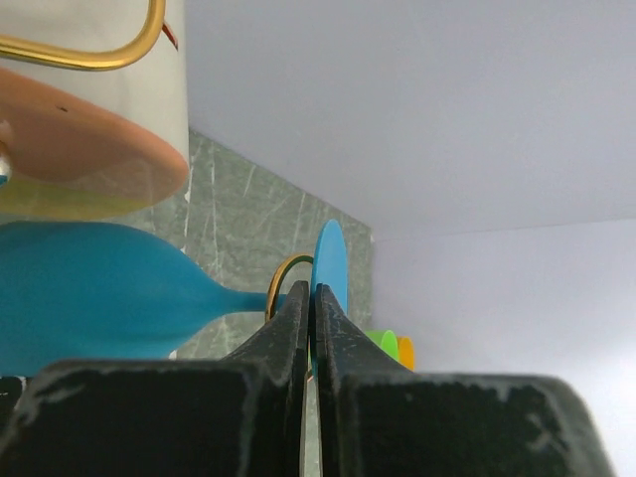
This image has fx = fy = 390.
the blue bowl near (x=89, y=288) z distance from camera = 16.5 cm
farther object (the point at (x=172, y=267) | the point at (x=241, y=160)) = The point at (x=241, y=160)
the point at (x=444, y=309) or the point at (x=481, y=122) nearer camera = The point at (x=481, y=122)
camera range to the point at (x=281, y=86) = 42.0 cm
the point at (x=125, y=29) depth value = 14.8 cm
the point at (x=610, y=425) depth value = 73.7 cm
line length the point at (x=241, y=160) to the blue bowl near (x=89, y=288) = 44.9 cm
distance from the point at (x=610, y=425) to the point at (x=481, y=122) = 66.9 cm
